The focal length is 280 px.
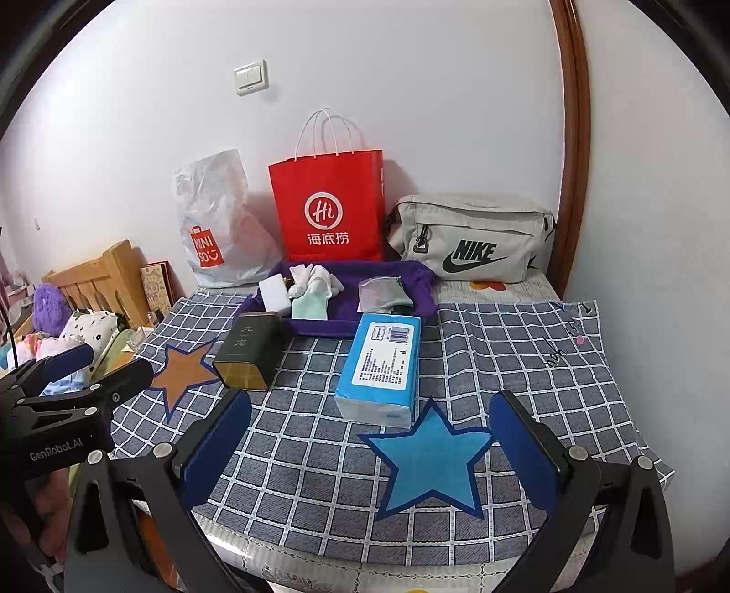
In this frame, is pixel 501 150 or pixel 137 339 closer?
pixel 501 150

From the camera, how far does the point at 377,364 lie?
343 millimetres

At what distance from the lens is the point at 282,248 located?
0.673 meters

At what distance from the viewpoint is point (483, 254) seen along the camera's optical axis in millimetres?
549

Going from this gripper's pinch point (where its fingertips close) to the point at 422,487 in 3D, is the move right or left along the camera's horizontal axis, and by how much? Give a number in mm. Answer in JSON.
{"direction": "right", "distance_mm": 54}

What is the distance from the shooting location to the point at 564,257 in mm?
632

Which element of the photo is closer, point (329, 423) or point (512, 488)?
point (512, 488)

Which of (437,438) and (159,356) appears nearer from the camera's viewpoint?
(437,438)

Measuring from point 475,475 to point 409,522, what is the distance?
0.296 ft

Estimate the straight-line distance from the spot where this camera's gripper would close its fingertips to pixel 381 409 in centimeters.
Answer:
19.6

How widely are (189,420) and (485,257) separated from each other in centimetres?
62.3

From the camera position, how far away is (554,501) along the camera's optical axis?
0.053 m

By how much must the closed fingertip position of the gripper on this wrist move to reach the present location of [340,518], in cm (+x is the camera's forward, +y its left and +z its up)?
(10.7, 3.4, -18.4)

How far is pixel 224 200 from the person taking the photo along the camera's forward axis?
50.0 centimetres

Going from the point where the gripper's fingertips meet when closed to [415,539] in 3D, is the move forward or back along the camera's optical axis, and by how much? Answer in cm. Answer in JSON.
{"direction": "forward", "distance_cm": 7.9}

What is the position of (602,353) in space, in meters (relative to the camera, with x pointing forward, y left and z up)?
(0.382, -0.424, -0.079)

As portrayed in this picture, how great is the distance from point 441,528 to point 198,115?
3.269 feet

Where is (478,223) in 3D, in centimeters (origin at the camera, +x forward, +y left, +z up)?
(53.9, -22.5, 18.1)

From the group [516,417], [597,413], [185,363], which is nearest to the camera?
[516,417]

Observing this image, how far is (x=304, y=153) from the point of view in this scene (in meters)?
0.603

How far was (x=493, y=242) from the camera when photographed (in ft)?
1.766

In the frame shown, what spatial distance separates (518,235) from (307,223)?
464 mm

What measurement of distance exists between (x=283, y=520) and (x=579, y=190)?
0.864 meters

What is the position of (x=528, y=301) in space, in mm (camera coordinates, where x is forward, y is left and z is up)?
(524, -329, 19)

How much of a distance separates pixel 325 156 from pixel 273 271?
0.918 ft

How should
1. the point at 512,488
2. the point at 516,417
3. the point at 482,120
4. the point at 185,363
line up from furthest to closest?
the point at 482,120 → the point at 185,363 → the point at 512,488 → the point at 516,417

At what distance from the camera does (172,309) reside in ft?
1.853
